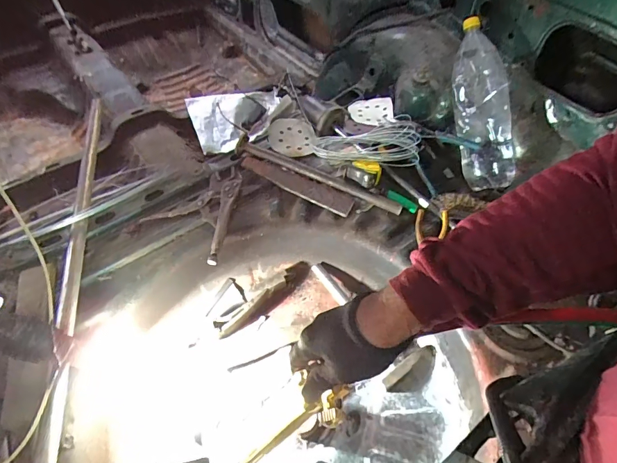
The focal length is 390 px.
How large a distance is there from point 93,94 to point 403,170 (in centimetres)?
126.9

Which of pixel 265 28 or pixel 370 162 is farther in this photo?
pixel 265 28

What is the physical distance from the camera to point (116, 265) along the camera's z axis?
703mm

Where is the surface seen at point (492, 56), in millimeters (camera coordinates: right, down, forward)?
(363, -345, 760)

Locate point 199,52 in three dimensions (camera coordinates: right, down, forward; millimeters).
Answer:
(-563, -926, 1995)

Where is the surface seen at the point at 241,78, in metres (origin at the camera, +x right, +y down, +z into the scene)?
(-0.317, -0.720, 1.818)

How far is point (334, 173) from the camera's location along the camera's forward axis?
83.0 centimetres

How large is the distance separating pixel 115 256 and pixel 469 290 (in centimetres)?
62.7

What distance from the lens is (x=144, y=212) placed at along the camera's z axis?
2.589 ft

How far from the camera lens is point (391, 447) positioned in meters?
0.667

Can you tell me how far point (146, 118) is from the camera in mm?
1322

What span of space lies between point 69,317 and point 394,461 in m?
0.582

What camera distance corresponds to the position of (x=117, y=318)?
2.130 ft

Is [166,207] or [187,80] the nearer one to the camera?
[166,207]

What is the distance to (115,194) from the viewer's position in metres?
1.146

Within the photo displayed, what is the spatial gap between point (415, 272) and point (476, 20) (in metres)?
0.658

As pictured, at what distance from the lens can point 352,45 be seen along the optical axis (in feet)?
3.457

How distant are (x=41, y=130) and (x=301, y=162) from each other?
134.5cm

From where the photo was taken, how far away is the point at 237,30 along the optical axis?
1.968 metres

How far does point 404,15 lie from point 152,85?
1.308 meters

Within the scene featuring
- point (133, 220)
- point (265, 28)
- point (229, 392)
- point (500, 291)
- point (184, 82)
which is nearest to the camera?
point (500, 291)

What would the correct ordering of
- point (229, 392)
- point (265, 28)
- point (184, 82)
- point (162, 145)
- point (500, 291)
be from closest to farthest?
point (500, 291) → point (229, 392) → point (162, 145) → point (265, 28) → point (184, 82)

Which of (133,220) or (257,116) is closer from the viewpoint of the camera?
(133,220)
